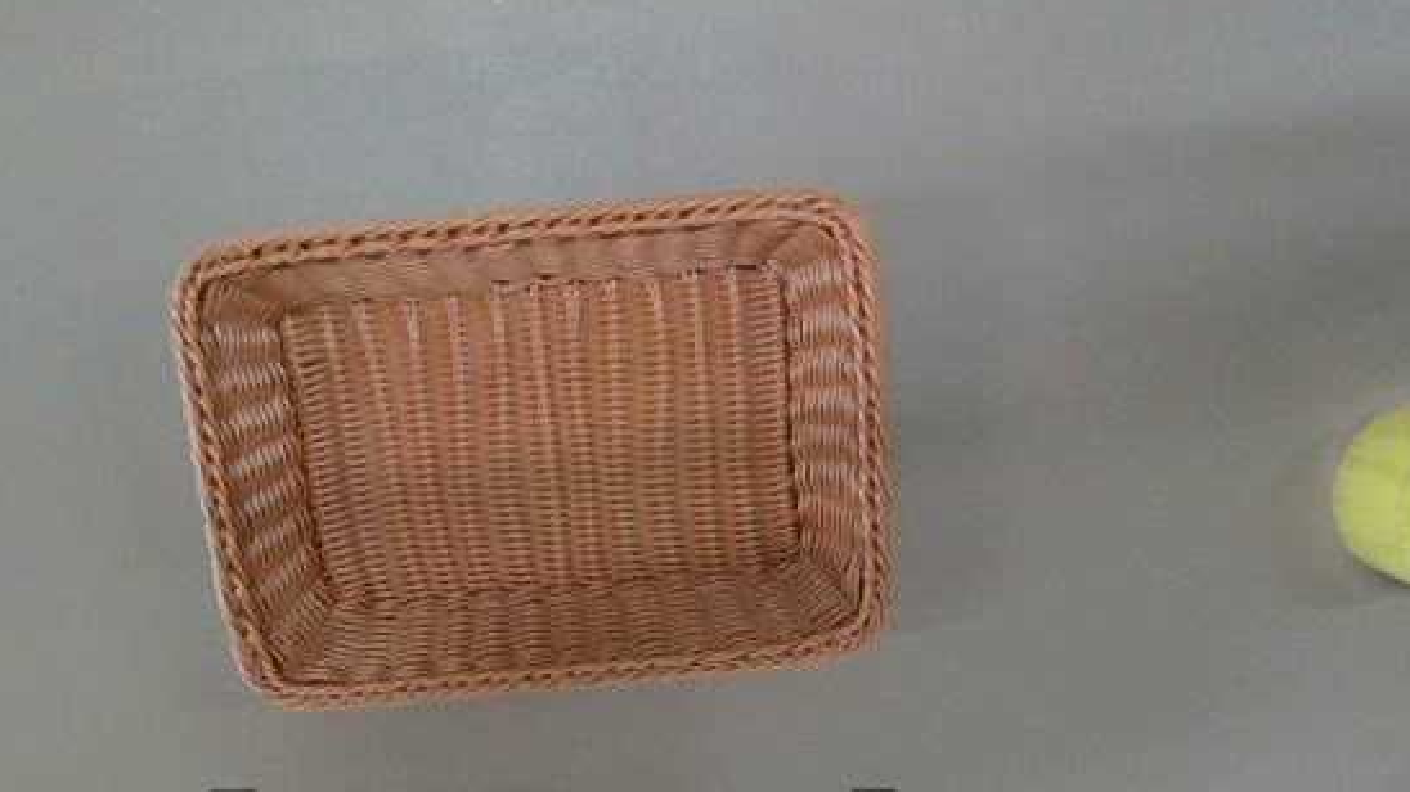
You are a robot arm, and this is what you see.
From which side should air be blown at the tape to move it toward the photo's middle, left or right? right
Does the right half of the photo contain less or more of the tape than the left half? more
